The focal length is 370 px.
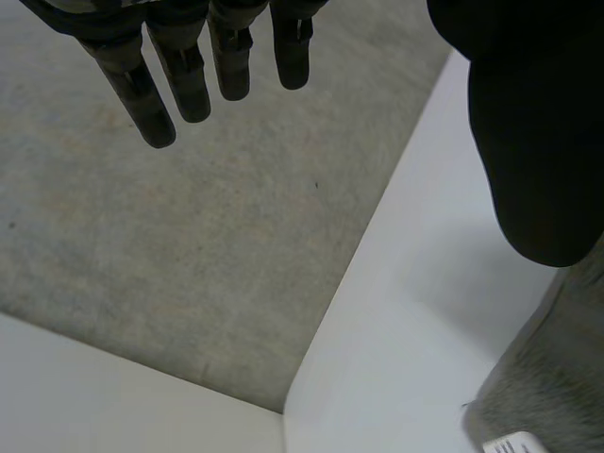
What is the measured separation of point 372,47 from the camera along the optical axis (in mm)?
539

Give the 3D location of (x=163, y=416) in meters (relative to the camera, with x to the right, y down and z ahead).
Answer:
(-0.181, 0.244, 0.479)

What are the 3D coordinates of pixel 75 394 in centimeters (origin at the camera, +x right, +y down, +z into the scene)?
(-28.2, 20.4, 45.6)

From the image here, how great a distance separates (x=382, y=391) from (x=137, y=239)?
15.68 inches

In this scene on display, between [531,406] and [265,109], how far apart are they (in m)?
0.468

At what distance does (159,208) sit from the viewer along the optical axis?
53.7 centimetres

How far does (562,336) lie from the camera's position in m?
0.192

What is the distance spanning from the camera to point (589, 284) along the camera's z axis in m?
0.189

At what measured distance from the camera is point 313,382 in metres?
0.503

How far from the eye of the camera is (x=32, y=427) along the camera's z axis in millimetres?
396

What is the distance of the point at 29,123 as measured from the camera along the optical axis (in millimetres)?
499

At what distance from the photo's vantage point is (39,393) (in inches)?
17.17

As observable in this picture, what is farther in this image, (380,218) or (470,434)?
(380,218)

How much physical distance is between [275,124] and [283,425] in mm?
447

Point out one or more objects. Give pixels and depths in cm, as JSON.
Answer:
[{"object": "towel", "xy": [557, 378], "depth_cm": 18.4}]

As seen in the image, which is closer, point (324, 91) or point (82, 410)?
point (82, 410)

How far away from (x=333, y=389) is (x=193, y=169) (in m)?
0.350

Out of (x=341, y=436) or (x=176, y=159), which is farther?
(x=176, y=159)
